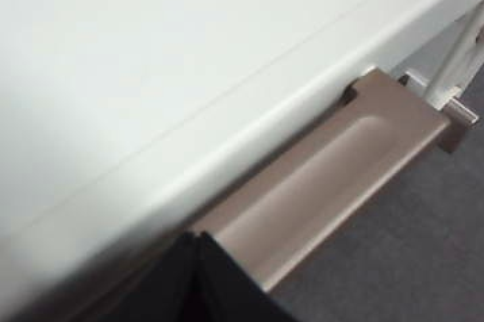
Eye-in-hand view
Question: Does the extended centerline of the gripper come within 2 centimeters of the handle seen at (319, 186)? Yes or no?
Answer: no

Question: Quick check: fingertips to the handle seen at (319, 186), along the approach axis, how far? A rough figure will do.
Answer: Around 3 centimeters forward.

